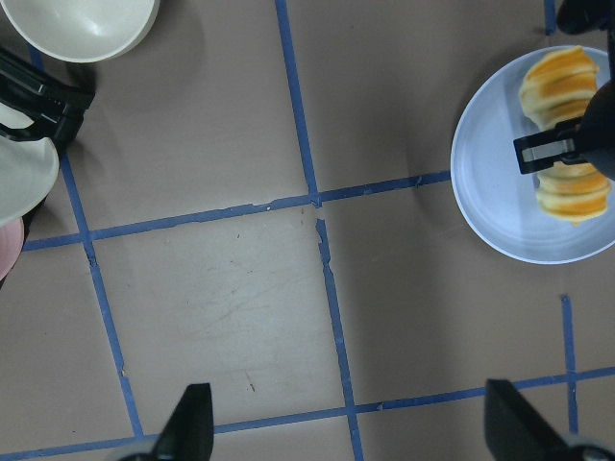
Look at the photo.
How far is the surface at <304, 240> from where the picture was taken? Roughly is fine.
Answer: 46 centimetres
Which one's further back, the surface at <232, 94> or the surface at <96, 429>?
Answer: The surface at <96, 429>
Can you tell how far the surface at <133, 353> is from the camera? Roughly is fine.
Answer: 49 centimetres
